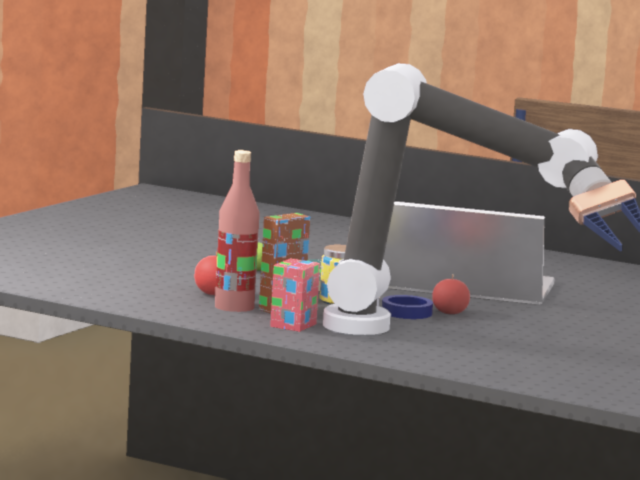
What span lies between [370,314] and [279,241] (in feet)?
0.758

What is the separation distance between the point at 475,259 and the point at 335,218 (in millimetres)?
817

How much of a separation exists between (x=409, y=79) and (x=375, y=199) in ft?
0.763

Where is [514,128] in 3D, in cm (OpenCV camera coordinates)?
(35.7, -20.5, 435.6)

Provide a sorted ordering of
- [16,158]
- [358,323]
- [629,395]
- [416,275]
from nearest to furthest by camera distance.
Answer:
[629,395]
[358,323]
[416,275]
[16,158]

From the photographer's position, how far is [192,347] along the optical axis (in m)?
5.729

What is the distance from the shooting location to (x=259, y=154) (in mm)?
5556

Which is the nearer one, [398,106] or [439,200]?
[398,106]

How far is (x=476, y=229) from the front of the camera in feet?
15.207

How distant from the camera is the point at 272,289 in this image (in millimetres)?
4491

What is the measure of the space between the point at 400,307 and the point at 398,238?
212mm

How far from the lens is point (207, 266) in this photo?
4589 mm

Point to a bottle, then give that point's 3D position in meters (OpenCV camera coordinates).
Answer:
[238, 242], at (-0.154, 0.005, 4.474)

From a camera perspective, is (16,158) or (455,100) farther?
(16,158)

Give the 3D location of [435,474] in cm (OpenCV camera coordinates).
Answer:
(26.6, 54.0, 546.0)

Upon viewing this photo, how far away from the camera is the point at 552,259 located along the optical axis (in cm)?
514.2

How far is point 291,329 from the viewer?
4.384 metres

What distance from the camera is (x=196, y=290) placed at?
4.655m
